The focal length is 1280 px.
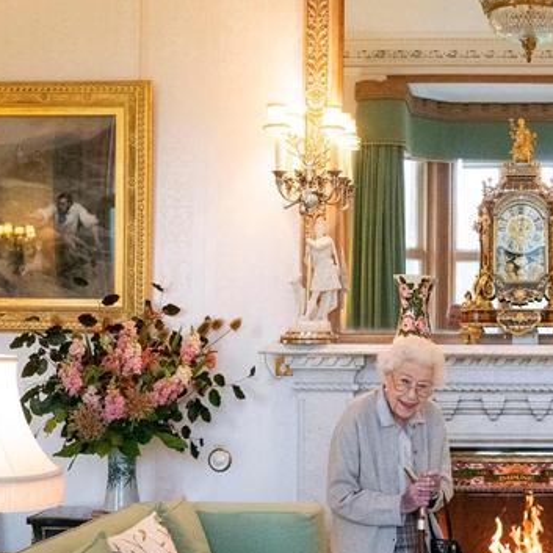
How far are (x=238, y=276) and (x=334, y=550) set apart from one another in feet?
7.13

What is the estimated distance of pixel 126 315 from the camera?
5.99 meters

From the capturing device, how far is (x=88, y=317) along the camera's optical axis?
218 inches

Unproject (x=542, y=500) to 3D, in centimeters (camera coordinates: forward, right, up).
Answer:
(588, 124, -104)

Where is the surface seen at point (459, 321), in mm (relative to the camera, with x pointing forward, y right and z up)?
(5906, 849, -210)

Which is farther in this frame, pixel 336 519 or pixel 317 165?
pixel 317 165

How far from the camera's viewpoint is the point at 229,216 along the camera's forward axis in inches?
236

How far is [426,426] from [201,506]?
1.26 m

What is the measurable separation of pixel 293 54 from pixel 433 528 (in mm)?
2744

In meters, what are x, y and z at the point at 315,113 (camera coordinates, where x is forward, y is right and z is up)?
(5.96, 0.18, 0.75)

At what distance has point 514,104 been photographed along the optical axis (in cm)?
597

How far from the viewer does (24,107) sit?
20.0 ft

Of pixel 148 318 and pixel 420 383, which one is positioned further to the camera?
pixel 148 318

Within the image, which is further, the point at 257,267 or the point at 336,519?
the point at 257,267

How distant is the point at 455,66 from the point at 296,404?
174 centimetres

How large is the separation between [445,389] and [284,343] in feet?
2.50

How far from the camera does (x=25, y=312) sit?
6.05m

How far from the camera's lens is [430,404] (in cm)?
414

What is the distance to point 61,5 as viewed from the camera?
614 centimetres

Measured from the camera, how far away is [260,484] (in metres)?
5.91

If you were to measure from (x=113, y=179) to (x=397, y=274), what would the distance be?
54.9 inches
